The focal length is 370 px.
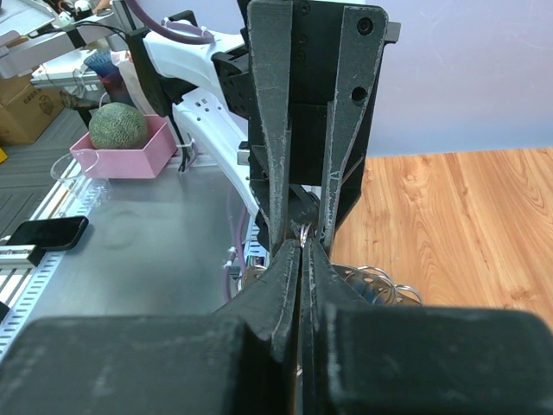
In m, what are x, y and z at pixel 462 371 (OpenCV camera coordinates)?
(0.016, 0.014, 0.030)

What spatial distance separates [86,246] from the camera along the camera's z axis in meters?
0.702

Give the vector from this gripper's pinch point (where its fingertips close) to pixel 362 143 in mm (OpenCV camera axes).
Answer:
(44, -53, 56)

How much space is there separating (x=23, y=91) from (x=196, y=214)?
2652 millimetres

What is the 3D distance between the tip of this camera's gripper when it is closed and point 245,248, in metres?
0.491

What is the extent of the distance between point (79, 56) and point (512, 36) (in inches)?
49.30

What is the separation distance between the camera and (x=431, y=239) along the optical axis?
1.921 feet

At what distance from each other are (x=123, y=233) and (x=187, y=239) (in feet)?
0.433

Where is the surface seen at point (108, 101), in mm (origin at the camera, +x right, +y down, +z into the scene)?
(-462, -293, 1051)

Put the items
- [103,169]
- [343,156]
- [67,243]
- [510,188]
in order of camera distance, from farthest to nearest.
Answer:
[103,169]
[67,243]
[510,188]
[343,156]

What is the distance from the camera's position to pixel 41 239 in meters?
0.717

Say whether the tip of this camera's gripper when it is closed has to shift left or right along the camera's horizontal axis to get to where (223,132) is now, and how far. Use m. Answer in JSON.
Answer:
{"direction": "left", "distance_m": 0.075}

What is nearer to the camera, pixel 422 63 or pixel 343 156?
pixel 343 156

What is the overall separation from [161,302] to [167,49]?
14.54 inches

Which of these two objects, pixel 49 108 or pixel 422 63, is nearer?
pixel 422 63

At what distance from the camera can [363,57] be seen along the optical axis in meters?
0.172

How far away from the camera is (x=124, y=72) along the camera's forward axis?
85.6 centimetres

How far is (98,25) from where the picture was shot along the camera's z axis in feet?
2.049

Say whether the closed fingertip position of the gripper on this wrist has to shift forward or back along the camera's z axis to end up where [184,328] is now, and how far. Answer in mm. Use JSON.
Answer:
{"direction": "back", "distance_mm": 115}

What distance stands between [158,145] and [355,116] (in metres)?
0.685

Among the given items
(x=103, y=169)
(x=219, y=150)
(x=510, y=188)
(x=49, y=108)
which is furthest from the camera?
(x=49, y=108)

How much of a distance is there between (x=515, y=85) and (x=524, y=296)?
0.397 meters

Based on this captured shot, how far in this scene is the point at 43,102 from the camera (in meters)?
2.812

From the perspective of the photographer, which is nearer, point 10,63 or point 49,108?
point 10,63

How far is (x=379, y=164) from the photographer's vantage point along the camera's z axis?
2.388 feet

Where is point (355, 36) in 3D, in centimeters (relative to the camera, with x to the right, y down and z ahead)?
(3.7, -8.0, 17.1)

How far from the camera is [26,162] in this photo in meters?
2.552
